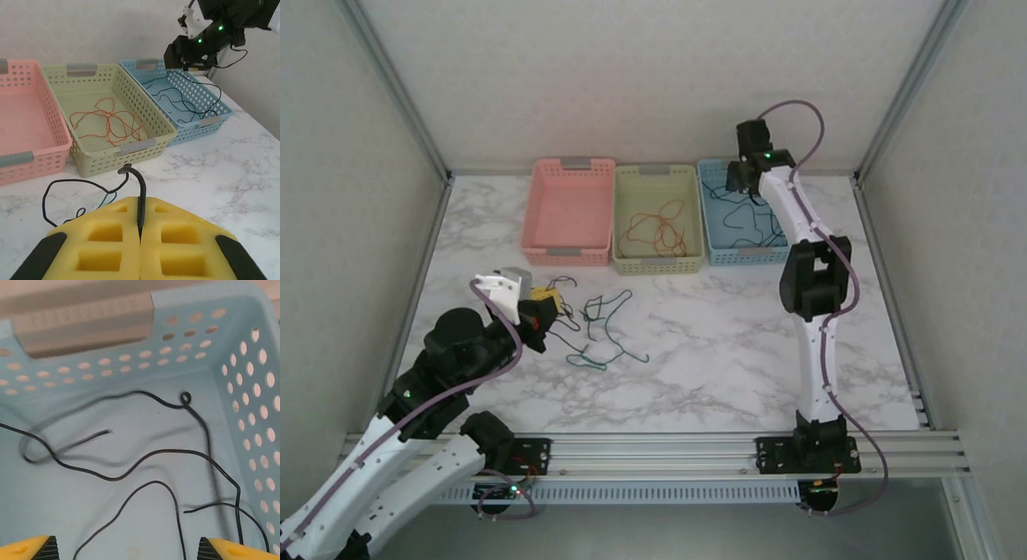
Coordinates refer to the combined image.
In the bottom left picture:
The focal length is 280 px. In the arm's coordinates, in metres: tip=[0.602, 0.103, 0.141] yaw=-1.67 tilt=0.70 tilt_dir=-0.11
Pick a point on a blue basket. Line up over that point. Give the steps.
Blue basket: pixel (77, 381)
Spot straight below the gripper: (128, 530)
Error right in the image ≈ -0.039 m
Error up in the image ≈ 0.111 m
Image right, in the arm's axes = (cos(yaw), sin(yaw)) = (cos(-1.67), sin(-1.67)) = (-0.099, -0.995)
Image up, in the arm's axes = (-sin(yaw), cos(yaw)) = (0.995, -0.099)
Move = error right × image right + error up × image up = -0.039 × (-0.099, -0.995) + 0.111 × (0.995, -0.099) = (0.114, 0.028) m
Goal = tip + move = (0.602, 0.103) + (0.114, 0.028) = (0.716, 0.131) m
Distance to move = √(0.114² + 0.028²) = 0.117 m
Lined up already (within 0.02 m)? 0.117 ≥ 0.02, so no
